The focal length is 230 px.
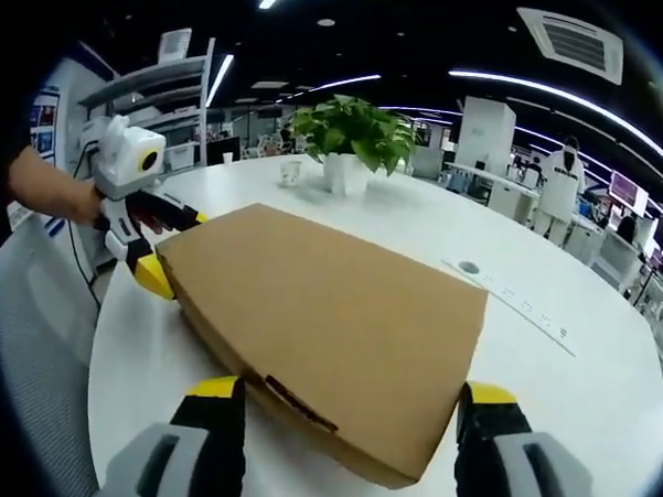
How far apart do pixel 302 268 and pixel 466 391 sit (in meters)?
0.13

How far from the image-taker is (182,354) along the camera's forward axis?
188 mm

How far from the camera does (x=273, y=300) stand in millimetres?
134

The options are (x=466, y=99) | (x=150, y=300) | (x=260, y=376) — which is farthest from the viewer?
(x=466, y=99)

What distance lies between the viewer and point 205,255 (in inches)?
7.04

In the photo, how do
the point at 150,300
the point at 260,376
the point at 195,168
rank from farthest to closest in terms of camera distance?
the point at 195,168 → the point at 150,300 → the point at 260,376

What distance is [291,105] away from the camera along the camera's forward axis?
611.7 cm

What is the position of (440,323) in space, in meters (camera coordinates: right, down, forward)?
(0.063, 0.043, 0.119)

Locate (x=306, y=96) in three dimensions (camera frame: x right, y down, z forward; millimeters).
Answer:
(-850, -4630, 5924)

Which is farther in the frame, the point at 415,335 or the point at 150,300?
the point at 150,300

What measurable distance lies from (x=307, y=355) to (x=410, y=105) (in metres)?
6.81

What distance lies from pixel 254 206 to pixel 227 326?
0.19 m

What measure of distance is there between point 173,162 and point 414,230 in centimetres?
225.9

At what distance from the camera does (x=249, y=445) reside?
12.0 cm

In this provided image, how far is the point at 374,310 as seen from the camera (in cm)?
12.9

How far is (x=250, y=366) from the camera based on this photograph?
3.69 inches

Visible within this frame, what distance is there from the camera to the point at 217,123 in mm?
5605

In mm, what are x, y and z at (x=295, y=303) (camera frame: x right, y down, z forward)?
(-22, 32, 132)

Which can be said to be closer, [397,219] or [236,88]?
[397,219]

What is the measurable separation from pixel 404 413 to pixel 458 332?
63 mm

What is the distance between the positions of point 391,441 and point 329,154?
677mm

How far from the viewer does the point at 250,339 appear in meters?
0.11
